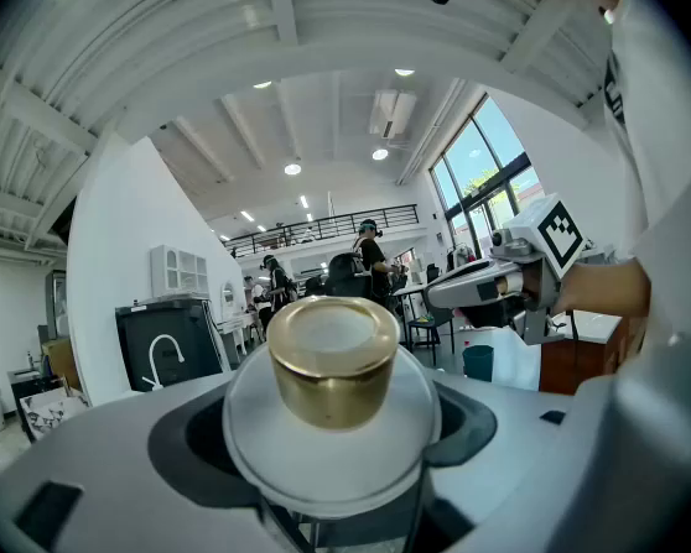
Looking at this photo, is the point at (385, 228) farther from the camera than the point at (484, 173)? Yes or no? Yes
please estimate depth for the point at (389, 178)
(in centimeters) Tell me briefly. Estimated at 633 centimeters.
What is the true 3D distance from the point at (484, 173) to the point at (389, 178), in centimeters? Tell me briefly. Best guess: 339 centimeters.
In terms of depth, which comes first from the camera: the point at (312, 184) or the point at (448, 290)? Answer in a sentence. That would be the point at (448, 290).
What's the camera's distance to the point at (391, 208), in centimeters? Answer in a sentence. It's roughly 638 centimeters from the lens.
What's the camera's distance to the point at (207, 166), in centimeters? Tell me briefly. Looks like 471 centimeters.
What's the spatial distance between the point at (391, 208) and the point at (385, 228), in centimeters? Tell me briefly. approx 83 centimeters
